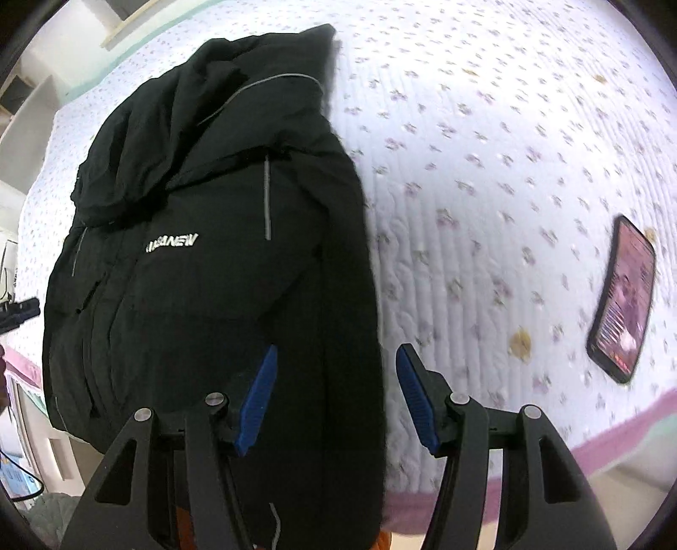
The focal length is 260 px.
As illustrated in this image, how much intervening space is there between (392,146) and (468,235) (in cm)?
11.8

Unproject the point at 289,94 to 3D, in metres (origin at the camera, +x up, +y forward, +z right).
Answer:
(0.212, 0.230, -0.054)

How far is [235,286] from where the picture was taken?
0.198 metres

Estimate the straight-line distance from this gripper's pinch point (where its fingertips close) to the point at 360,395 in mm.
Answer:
60

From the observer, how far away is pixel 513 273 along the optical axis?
0.191 metres

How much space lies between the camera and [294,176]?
22.1 cm

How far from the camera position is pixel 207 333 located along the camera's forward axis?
19.1cm

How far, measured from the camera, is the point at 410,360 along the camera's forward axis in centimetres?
10.1

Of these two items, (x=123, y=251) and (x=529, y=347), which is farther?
(x=123, y=251)

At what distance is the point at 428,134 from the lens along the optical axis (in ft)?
0.748

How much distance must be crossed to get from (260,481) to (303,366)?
0.334 ft

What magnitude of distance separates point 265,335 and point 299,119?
20.9 cm

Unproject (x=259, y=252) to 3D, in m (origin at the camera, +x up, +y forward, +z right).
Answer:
(0.026, 0.203, -0.064)

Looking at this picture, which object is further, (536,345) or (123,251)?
(123,251)

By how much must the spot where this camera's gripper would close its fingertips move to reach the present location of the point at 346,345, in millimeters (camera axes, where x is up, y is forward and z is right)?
(-6, 52, 5)

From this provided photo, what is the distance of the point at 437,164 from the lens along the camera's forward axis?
22.1cm

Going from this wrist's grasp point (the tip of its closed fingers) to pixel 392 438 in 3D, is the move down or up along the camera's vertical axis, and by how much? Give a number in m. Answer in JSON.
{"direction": "down", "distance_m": 0.086}

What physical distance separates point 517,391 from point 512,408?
1.5 centimetres

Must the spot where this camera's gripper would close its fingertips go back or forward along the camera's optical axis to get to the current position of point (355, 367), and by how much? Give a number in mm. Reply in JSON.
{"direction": "forward", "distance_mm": 47}

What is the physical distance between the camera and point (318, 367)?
0.593 ft

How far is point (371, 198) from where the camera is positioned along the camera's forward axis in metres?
0.231

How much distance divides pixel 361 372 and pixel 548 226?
224mm

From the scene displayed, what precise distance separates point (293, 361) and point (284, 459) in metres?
0.077

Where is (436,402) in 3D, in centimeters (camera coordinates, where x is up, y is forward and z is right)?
(-3.9, 7.7, 3.3)
